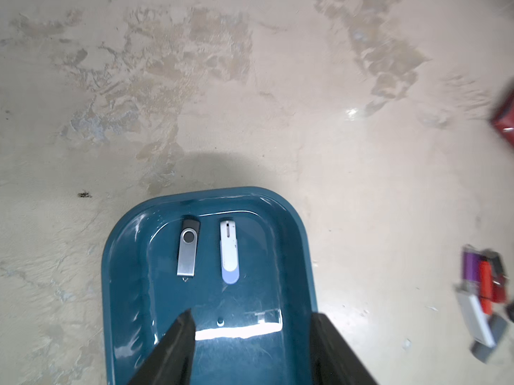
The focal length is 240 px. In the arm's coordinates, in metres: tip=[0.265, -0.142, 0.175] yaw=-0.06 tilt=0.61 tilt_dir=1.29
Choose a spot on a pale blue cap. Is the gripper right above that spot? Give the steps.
Pale blue cap: pixel (230, 277)
Spot straight below the gripper: (233, 263)
Gap right in the picture ≈ -0.002 m
Gap up in the picture ≈ -0.013 m
Picture right, in the arm's axes = (cos(yaw), sin(yaw)) = (cos(-0.06), sin(-0.06)) = (0.998, -0.060)
Picture up, in the arm's axes = (-sin(yaw), cos(yaw)) = (0.060, 0.998)
Move = gap right · picture right + gap up · picture up = -0.002 · (0.998, -0.060) + (-0.013) · (0.060, 0.998) = (-0.003, -0.013) m
New position = tip + move = (0.265, -0.142) + (-0.003, -0.013) = (0.262, -0.155) m
Distance to move = √((-0.003)² + (-0.013)²) = 0.013 m
Lined up (within 0.02 m)? 0.013 < 0.02, so yes
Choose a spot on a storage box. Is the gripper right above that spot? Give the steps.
Storage box: pixel (116, 278)
Spot straight below the gripper: (233, 263)
Gap right in the picture ≈ -0.094 m
Gap up in the picture ≈ -0.003 m
Picture right, in the arm's axes = (cos(yaw), sin(yaw)) = (cos(-0.06), sin(-0.06)) = (0.998, -0.060)
Picture up, in the arm's axes = (-sin(yaw), cos(yaw)) = (0.060, 0.998)
Move = gap right · picture right + gap up · picture up = -0.094 · (0.998, -0.060) + (-0.003) · (0.060, 0.998) = (-0.094, 0.003) m
New position = tip + move = (0.265, -0.142) + (-0.094, 0.003) = (0.171, -0.139) m
Distance to move = √((-0.094)² + 0.003²) = 0.094 m
Lined up (within 0.02 m)? 0.094 ≥ 0.02, so no
